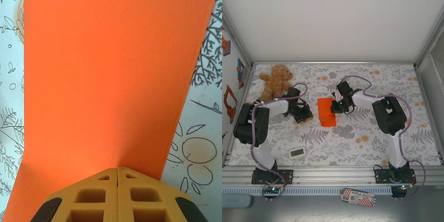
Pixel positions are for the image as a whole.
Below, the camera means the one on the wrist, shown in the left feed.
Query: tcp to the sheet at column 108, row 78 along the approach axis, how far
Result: 14 millimetres ahead.
